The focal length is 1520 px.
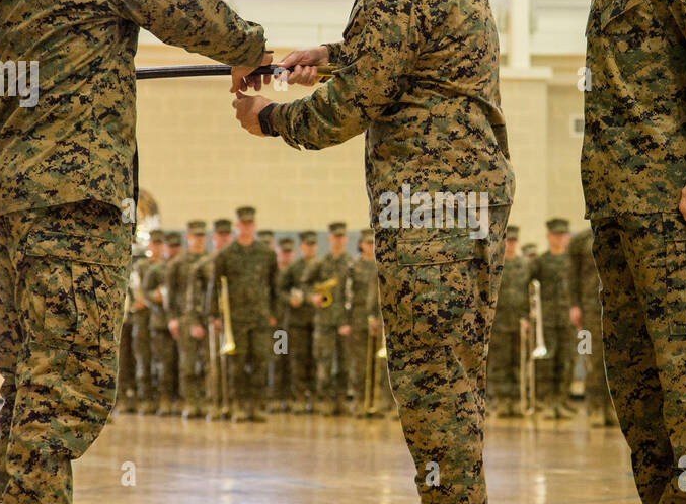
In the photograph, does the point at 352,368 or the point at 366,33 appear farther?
the point at 352,368

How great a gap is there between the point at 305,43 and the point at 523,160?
305 centimetres

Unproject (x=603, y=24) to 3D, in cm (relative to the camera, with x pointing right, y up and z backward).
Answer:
(70, 61, -407)

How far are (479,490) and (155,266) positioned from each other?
13481mm

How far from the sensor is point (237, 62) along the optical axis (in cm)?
420

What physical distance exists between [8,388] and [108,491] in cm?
359

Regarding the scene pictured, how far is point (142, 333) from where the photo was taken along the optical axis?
59.1 ft

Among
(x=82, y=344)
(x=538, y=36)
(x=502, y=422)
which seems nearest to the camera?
(x=82, y=344)

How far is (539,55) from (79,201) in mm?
14889

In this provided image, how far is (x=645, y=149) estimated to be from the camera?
13.0 feet

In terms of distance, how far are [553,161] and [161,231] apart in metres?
5.10

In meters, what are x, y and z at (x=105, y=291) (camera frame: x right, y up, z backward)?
(-0.61, -0.10, -3.95)

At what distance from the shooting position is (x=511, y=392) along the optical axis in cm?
1531

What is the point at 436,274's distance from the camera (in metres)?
4.07

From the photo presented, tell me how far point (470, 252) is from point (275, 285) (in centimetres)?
1186

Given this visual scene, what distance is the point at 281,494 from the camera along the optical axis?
24.0ft

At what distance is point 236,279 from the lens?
15.3m

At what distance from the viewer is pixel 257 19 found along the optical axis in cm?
1683

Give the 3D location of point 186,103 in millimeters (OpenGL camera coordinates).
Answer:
(-1829, 1744, -18009)

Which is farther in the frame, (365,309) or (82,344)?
(365,309)

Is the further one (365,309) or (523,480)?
(365,309)

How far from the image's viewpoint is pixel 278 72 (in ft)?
13.7

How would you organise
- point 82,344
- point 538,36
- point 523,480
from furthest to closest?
point 538,36 → point 523,480 → point 82,344
